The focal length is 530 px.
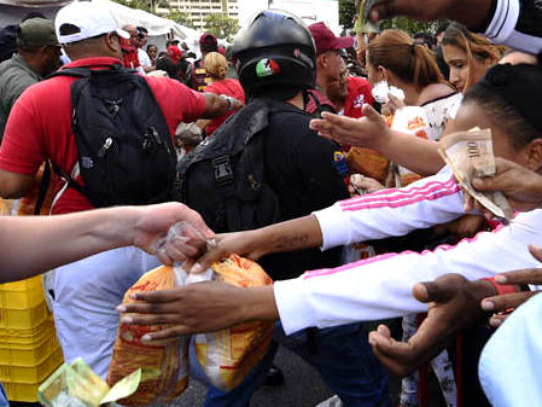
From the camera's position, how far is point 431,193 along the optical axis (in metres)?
2.18

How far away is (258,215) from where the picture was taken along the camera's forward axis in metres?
2.27

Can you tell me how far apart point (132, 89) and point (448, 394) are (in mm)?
2308

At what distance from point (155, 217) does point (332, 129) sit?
89 centimetres

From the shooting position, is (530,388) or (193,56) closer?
(530,388)

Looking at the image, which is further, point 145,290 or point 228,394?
point 228,394

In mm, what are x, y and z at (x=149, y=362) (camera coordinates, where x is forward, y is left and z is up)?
(1672, 371, -482)

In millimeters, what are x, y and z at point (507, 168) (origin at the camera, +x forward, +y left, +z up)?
(1547, -701, 105)

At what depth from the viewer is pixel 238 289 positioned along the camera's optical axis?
1669 millimetres

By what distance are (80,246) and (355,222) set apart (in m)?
1.04

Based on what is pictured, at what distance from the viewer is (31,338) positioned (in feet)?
9.56

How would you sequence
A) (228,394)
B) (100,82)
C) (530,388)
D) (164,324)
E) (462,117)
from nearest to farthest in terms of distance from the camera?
(530,388), (164,324), (462,117), (228,394), (100,82)

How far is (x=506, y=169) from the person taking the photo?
5.06ft

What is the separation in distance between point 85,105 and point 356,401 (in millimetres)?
1869

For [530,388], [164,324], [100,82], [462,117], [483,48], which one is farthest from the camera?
[483,48]

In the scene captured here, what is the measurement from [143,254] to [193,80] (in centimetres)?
690

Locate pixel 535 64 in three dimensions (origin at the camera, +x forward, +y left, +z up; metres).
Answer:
(2.09, -1.08, 0.57)

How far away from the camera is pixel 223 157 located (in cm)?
227

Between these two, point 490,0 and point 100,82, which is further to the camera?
point 100,82

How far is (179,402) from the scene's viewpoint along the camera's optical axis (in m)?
3.48

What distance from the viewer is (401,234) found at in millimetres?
2242

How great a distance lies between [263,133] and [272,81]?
0.30 metres

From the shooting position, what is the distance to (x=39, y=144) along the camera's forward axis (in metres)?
2.63
